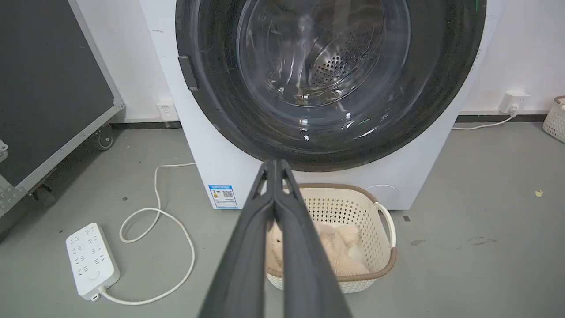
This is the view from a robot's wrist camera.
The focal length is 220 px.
1. Considering the location of the power strip seen at column 93, row 263, what displacement along the camera's left/right, up/down and forward/back would the machine seen at column 320, row 83 need to reach it?
left by 60.6 cm / down by 45.6 cm / forward by 11.5 cm
2. Given a 6 cm finger opening, is the power strip narrow enough?
no
